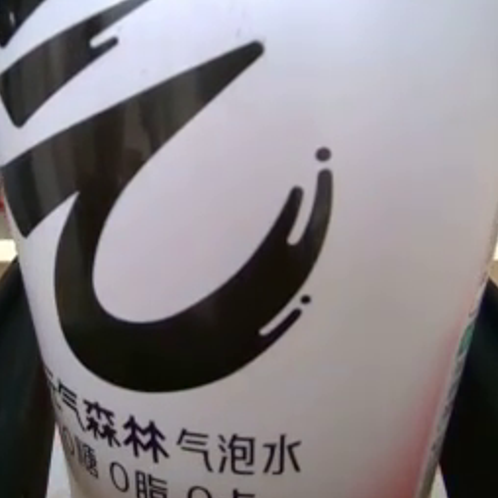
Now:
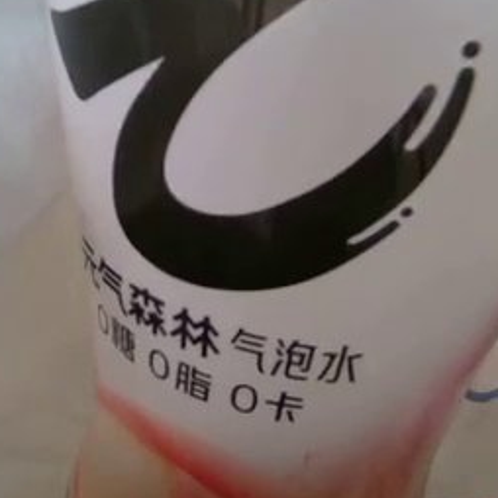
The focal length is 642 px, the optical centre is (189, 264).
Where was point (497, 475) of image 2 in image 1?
out of view
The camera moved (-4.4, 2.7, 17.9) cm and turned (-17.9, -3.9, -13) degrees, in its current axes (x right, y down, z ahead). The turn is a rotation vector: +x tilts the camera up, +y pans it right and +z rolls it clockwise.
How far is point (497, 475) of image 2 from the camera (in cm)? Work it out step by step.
Same point in image 1: out of view, so can't triangulate
Depth ≈ 19.3 cm
